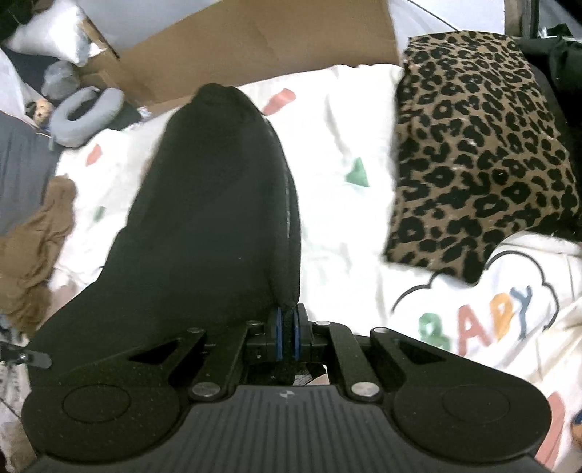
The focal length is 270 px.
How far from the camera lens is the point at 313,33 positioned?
1.217 ft

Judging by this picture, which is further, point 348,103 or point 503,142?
point 348,103

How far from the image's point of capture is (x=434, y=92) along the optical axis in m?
0.222

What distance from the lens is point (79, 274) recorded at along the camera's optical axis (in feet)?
1.440

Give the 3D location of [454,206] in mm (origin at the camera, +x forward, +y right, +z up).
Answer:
(214, 153, 37)

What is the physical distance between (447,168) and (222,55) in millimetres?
550

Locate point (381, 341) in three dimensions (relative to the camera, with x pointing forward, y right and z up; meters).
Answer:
(0.077, 0.029, -0.030)

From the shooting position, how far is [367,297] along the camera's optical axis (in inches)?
9.11

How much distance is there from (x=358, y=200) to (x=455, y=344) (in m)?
0.172

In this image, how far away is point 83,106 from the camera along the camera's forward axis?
632mm

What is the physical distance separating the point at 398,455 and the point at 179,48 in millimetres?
768

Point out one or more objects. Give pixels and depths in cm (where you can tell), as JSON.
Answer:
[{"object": "brown cardboard box", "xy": [255, 40], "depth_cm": 43.1}, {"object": "leopard-print cloth", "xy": [480, 153], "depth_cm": 19.5}, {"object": "cloud print reading BABY", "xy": [480, 320], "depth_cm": 18.1}, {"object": "crumpled brown cloth", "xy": [36, 240]}, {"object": "white sheet", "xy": [349, 120], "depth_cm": 32.5}, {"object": "grey neck pillow", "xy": [86, 115], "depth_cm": 59.6}]

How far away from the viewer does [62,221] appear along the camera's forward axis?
0.526 meters

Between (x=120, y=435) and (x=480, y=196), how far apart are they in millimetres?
281

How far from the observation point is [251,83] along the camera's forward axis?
0.550 meters

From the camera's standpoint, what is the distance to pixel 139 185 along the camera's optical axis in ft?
1.587

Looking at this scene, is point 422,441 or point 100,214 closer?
point 422,441

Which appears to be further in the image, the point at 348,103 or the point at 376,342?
the point at 348,103
